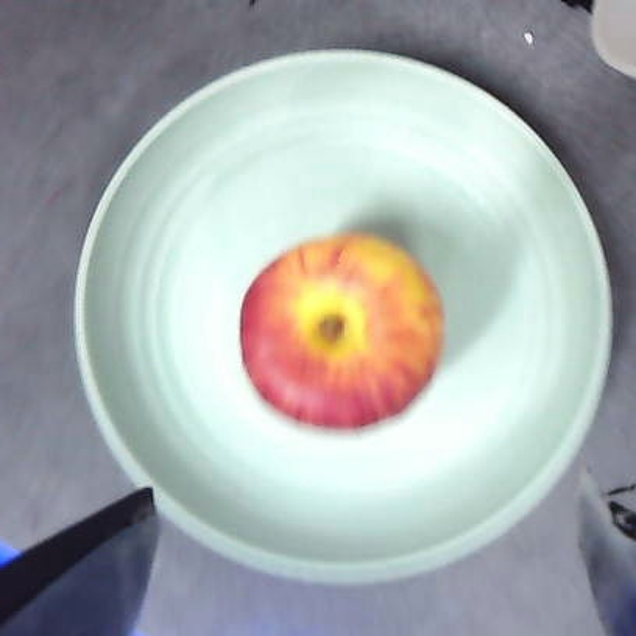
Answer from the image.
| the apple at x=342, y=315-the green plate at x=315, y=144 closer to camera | apple |
